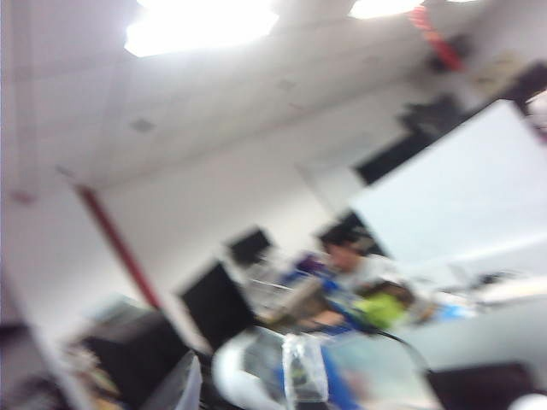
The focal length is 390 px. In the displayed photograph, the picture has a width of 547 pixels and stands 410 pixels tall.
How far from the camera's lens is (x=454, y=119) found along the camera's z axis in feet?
16.85

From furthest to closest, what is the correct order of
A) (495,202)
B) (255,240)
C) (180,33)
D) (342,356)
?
(255,240)
(180,33)
(342,356)
(495,202)

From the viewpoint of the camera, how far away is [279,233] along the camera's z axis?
4649 mm

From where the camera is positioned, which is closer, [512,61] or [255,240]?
[255,240]

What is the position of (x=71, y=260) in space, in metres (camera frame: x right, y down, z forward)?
(-1.672, 0.461, 3.154)

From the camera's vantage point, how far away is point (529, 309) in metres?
0.62

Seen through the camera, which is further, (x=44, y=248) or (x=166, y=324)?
(x=44, y=248)

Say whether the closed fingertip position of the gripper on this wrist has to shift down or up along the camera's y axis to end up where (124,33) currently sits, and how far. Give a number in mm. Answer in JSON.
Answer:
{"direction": "up", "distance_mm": 957}

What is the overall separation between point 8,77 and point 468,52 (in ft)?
17.06

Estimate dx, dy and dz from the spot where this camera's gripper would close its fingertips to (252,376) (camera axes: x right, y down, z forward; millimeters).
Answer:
(-63, 437, 977)

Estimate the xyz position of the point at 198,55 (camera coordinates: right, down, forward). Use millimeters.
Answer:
(-556, -1030, 2715)

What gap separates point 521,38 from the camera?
4.74m

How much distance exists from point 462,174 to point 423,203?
136 millimetres

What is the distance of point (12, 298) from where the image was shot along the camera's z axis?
9.410 feet

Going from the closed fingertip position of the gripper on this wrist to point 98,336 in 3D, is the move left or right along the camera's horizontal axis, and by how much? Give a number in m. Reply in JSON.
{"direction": "left", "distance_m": 0.502}

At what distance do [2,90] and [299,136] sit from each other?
155.78 inches

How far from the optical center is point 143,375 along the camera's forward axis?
3.761ft

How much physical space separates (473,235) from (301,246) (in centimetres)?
392.8

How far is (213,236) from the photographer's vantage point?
416.3cm

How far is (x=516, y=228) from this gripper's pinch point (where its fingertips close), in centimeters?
78.3

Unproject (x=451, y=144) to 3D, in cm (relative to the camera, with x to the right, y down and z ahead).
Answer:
(33.6, -11.5, 75.9)

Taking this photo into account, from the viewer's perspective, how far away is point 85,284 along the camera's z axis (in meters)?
3.13

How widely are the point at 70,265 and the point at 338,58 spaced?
3230mm

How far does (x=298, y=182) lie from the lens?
514.7 centimetres

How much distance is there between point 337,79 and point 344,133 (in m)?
1.31

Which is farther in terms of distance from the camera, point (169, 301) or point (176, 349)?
point (169, 301)

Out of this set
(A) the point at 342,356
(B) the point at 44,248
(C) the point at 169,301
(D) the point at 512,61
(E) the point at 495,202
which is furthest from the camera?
(D) the point at 512,61
